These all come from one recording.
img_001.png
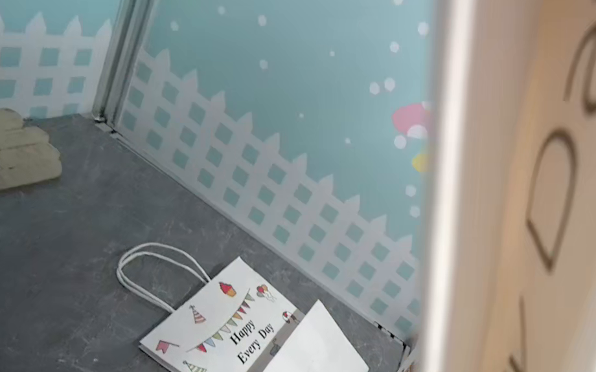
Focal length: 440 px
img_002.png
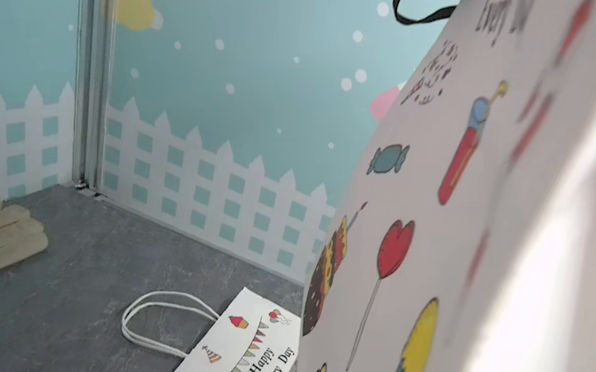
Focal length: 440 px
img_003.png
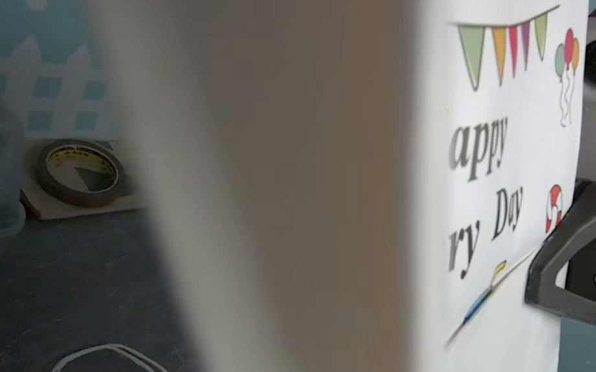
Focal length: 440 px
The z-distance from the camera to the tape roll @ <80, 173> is 28.1 in.
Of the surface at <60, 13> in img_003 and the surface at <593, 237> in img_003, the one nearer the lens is the surface at <593, 237> in img_003.
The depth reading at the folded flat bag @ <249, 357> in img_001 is 23.3 in.
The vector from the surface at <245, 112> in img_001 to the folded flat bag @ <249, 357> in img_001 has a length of 17.1 in.
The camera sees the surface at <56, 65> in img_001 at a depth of 33.1 in.
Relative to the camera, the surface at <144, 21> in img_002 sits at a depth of 32.7 in.
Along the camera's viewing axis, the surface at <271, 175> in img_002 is 32.5 in out.
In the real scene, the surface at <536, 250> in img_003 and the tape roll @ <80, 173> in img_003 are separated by 26.8 in, point to point.
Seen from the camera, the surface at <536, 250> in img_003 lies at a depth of 6.0 in.
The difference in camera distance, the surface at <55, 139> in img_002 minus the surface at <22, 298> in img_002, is 9.8 in.
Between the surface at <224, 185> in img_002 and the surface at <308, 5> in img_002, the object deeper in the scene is the surface at <224, 185> in img_002.
